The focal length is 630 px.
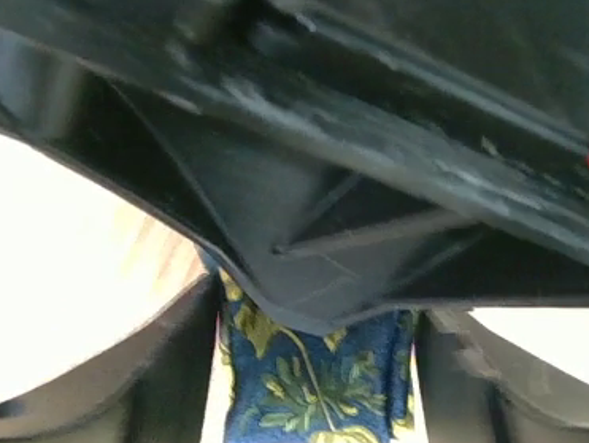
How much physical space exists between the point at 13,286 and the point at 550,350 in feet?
0.44

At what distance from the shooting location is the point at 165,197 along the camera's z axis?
79mm

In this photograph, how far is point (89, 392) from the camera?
8.1 cm

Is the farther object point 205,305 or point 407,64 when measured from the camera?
point 205,305

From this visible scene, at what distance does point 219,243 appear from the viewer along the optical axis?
0.09 meters

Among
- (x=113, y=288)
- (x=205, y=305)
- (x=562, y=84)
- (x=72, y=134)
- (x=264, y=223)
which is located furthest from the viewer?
(x=113, y=288)

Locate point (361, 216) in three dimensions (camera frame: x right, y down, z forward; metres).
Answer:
(0.008, -0.001, 0.077)

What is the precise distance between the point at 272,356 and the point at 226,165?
68 mm

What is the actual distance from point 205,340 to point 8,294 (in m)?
0.06

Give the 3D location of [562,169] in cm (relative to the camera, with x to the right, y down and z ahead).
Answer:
(2.2, -0.4, 5.0)

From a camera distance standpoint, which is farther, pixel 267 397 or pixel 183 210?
pixel 267 397

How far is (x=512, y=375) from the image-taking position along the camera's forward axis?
0.08m

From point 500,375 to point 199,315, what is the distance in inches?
2.35

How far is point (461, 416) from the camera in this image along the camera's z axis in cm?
9.2

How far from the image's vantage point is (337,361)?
13.5cm

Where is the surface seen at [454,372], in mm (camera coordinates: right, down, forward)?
(25, 23, 95)

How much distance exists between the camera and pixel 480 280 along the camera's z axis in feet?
0.28

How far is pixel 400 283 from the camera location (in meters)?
0.10

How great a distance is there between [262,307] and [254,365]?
0.093 feet

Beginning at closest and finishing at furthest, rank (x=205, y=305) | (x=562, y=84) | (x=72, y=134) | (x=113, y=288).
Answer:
(x=562, y=84)
(x=72, y=134)
(x=205, y=305)
(x=113, y=288)

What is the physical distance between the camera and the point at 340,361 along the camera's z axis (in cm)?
13.5

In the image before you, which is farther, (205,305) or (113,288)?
(113,288)

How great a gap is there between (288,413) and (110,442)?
7.3 centimetres
